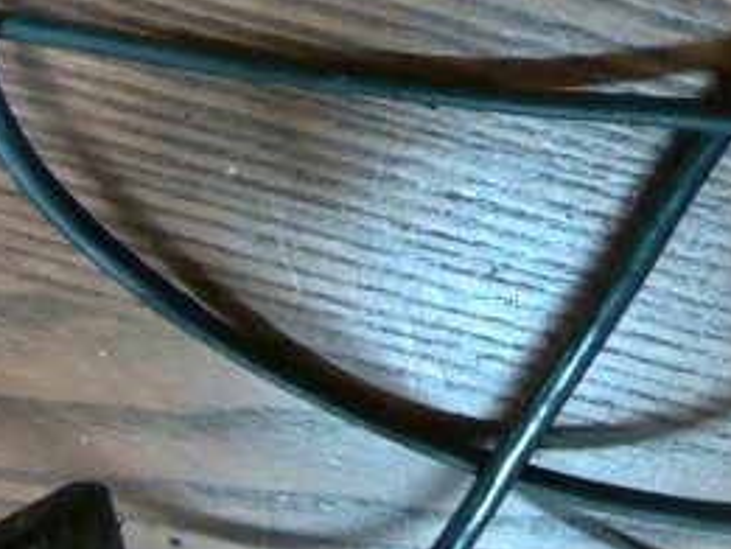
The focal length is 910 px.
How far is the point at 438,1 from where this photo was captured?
105 millimetres

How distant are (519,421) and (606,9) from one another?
0.186ft

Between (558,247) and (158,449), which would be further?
(158,449)

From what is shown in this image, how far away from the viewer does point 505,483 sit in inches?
5.04

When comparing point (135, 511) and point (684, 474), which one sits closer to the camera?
point (684, 474)

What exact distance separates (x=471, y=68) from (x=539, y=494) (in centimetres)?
6.7

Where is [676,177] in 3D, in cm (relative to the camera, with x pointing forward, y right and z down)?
(10.1, 3.6, -1.1)

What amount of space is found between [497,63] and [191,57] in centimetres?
3.7

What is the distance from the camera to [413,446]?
5.50 inches

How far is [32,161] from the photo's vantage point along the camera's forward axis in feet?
0.408

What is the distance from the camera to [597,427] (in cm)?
13.1

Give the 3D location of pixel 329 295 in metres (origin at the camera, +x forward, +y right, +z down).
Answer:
(0.132, -0.004, 0.003)

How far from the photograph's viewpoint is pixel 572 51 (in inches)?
4.05

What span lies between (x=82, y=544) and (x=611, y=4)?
7.9cm

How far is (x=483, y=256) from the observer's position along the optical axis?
0.398 ft

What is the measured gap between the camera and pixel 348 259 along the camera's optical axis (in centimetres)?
12.8

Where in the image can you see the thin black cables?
[729,105]

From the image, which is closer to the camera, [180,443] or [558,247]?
[558,247]
